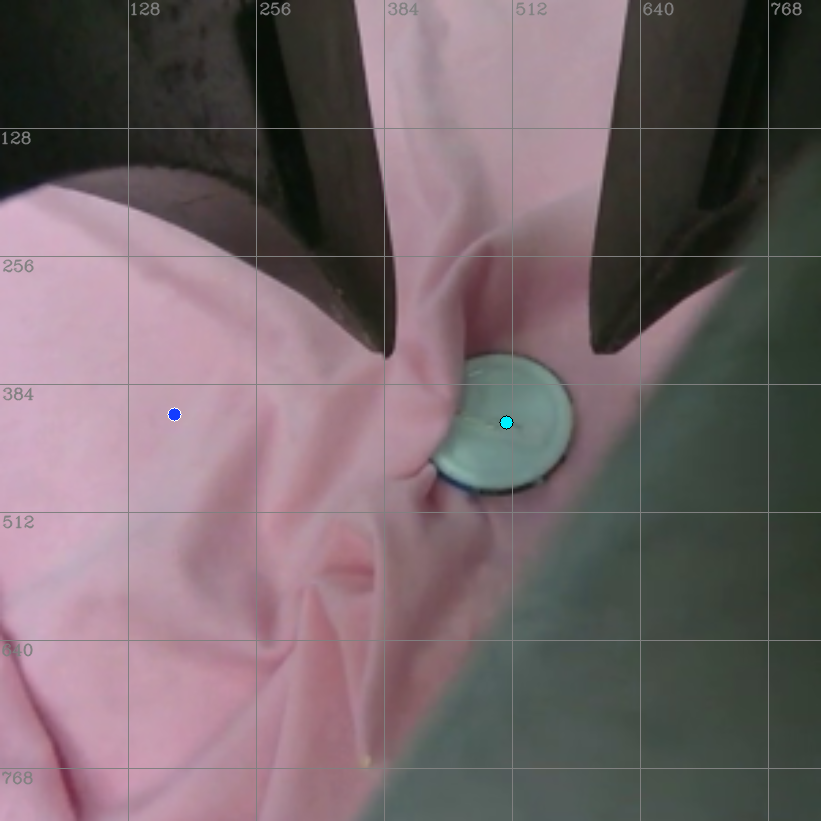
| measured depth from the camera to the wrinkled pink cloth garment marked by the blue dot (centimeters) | 21.3 |
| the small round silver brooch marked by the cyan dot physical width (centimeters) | 3.2 |
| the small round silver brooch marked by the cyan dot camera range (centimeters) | 19.4 |
